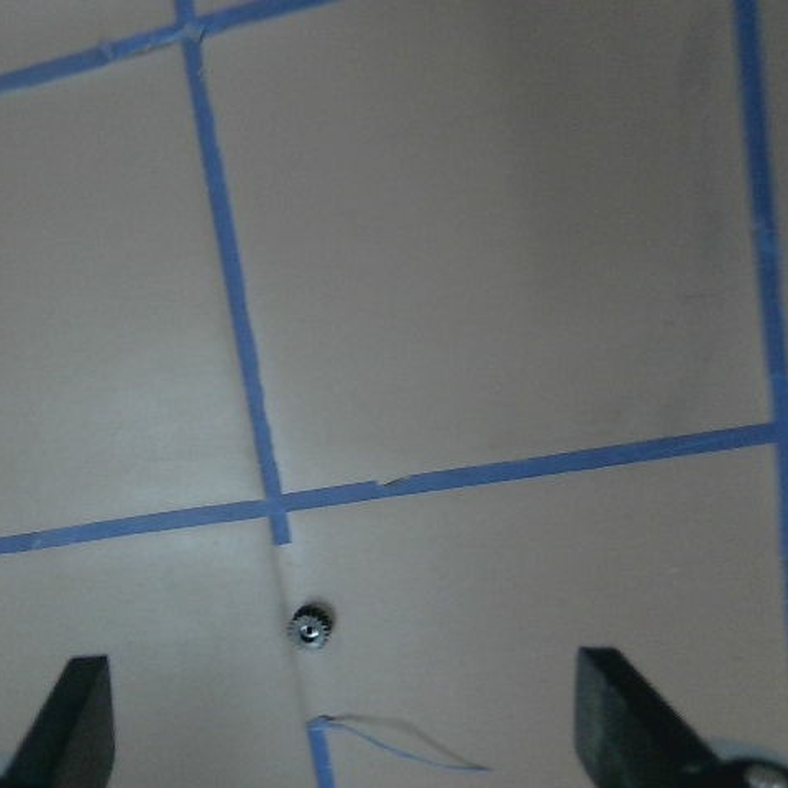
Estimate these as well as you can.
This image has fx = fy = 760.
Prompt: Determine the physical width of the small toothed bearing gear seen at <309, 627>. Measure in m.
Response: 0.023m

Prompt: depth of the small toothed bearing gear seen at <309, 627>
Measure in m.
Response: 0.407m

